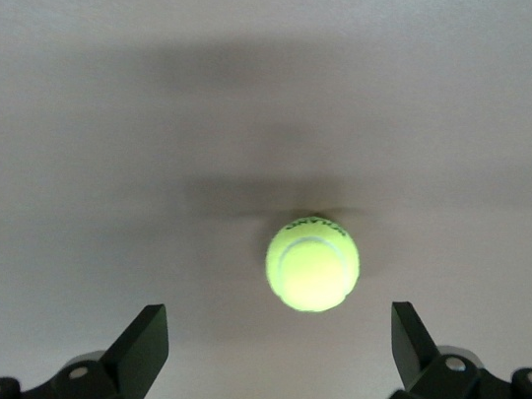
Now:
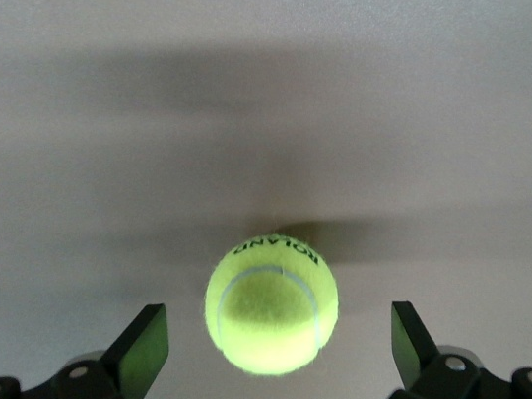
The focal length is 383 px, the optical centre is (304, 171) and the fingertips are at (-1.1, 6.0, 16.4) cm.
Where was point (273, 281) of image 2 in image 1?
[315, 248]
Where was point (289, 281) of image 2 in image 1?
[326, 248]
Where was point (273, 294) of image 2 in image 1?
[316, 256]
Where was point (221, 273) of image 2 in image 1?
[278, 242]
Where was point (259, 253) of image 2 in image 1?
[305, 229]
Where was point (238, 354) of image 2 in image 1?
[291, 297]
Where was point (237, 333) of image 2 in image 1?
[291, 283]
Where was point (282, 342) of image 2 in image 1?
[320, 288]
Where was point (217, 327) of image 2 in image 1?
[276, 280]
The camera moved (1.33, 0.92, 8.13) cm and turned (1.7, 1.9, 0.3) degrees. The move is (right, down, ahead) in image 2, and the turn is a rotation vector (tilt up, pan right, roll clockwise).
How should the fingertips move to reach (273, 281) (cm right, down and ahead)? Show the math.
Match in image 1: (315, 248)
Lens distortion: small
With the camera's turn undone = (315, 248) rotated by (-1.7, -1.9, -0.3) degrees = (303, 260)
Shift in x = 303 - 273 = 30 px
Pixels from centre = 303 - 304 = -1 px
Depth = (focal length * move right - pixels from centre * move ahead) / shift = (383 * 1.33 - (-1) * 8.13) / 30 = (509.39 - (-8.13)) / 30 = 517.52 / 30 = 17.3 cm
Right of the camera = (x - centre x) * depth / focal length = (273 - 304) * 17.3 / 383 = -1.4 cm
Down from the camera = (y - centre y) * depth / focal length = (281 - 171) * 17.3 / 383 = 5.0 cm
From the fingertips = (right, down, depth) - fingertips = (-1.4, 5.0, 17.3) - (-1.1, 6.0, 16.4) = (-0.3, -1.0, 0.9) cm
Is that point where the fingertips would close? maybe
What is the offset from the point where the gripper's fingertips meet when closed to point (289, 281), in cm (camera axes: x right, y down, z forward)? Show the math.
Match in image 1: (326, 248)
Lens distortion: small
With the camera's turn undone = (326, 248) rotated by (-1.7, -1.9, -0.3) degrees = (314, 260)
Shift in x = 314 - 289 = 25 px
Pixels from centre = 314 - 304 = 10 px
Depth = (focal length * move right - pixels from centre * move ahead) / shift = (383 * 1.33 - 10 * 8.13) / 25 = (509.39 - 81.3) / 25 = 428.09 / 25 = 17.1 cm
Right of the camera = (x - centre x) * depth / focal length = (289 - 304) * 17.1 / 383 = -0.7 cm
Down from the camera = (y - centre y) * depth / focal length = (281 - 171) * 17.1 / 383 = 4.9 cm
From the fingertips = (right, down, depth) - fingertips = (-0.7, 4.9, 17.1) - (-1.1, 6.0, 16.4) = (0.4, -1.1, 0.7) cm
Is that point where the fingertips would close? maybe
